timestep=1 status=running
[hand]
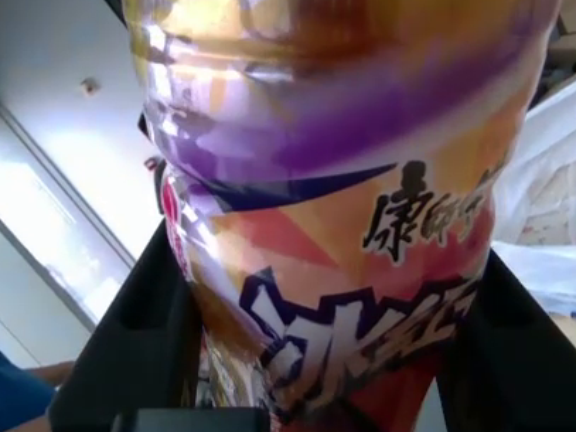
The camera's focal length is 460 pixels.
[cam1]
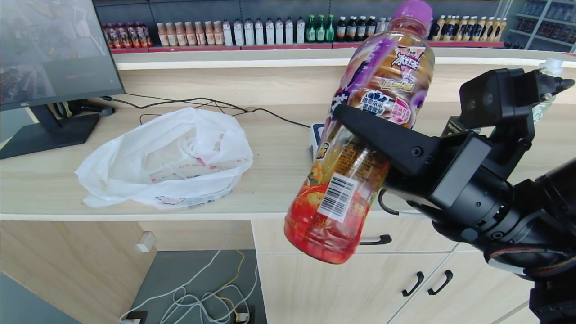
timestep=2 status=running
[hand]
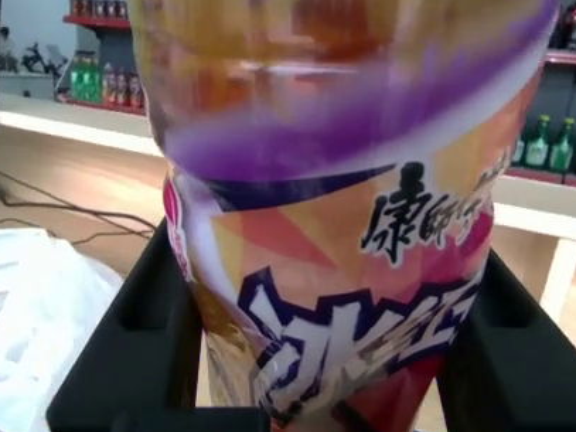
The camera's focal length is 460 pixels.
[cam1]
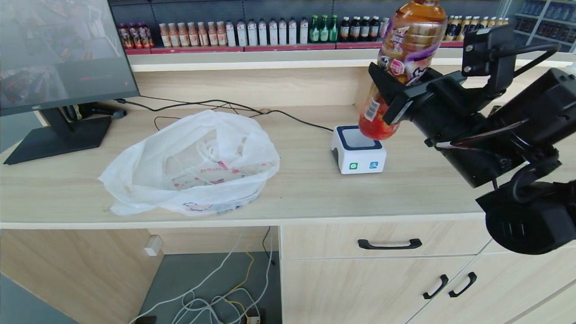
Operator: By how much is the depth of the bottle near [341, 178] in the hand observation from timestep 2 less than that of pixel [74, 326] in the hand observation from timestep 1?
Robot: 104.4 inches
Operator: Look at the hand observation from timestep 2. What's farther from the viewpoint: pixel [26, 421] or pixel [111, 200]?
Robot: pixel [111, 200]
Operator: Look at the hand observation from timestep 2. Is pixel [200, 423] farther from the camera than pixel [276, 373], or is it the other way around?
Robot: pixel [276, 373]
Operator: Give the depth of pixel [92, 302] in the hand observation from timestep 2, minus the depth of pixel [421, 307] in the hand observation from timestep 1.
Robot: 12.2 inches
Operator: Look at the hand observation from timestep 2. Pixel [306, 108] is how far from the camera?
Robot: 2.2 inches
